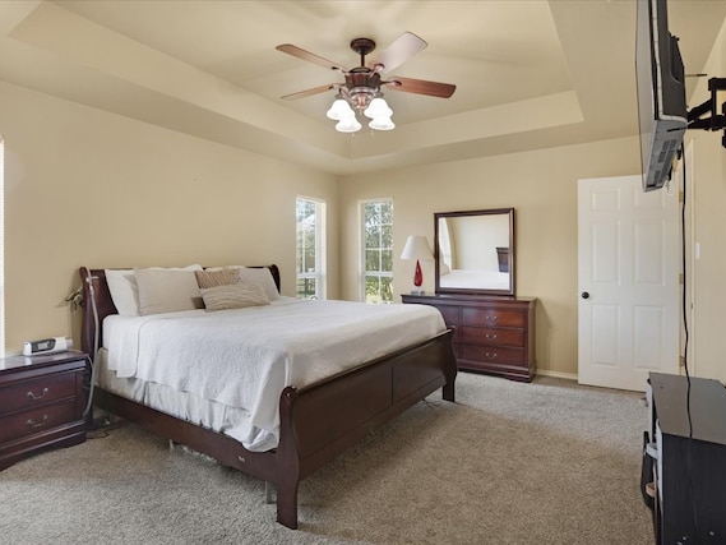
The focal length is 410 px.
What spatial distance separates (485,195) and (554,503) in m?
3.50

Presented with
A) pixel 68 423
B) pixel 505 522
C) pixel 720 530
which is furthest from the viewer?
pixel 68 423

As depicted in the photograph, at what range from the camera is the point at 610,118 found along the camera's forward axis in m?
3.57

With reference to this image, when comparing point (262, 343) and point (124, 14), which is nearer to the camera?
point (262, 343)

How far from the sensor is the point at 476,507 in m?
2.11

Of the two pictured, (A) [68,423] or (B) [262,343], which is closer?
(B) [262,343]

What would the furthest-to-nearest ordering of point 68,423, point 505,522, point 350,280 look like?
point 350,280
point 68,423
point 505,522

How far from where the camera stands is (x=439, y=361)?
3.52 m

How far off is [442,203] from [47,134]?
3949 mm

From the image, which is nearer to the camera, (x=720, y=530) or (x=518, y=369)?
(x=720, y=530)

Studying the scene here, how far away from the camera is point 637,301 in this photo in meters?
3.94

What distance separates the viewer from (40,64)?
2655mm

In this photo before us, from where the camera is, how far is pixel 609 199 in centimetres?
403

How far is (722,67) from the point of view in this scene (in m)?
2.17

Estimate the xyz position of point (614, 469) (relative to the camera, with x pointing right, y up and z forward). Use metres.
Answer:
(1.51, -1.18, 2.47)

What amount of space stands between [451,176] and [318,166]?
172 cm

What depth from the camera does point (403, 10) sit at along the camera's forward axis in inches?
100

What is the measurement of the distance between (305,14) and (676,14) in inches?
81.5

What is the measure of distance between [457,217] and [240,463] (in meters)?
3.76

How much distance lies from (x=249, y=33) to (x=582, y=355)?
4.15 metres

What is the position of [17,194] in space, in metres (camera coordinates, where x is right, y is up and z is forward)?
(-2.45, 0.55, 2.93)

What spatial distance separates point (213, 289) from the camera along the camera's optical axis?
3514 mm

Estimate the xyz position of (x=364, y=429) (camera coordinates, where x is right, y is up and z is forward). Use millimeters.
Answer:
(8, -960, 2518)
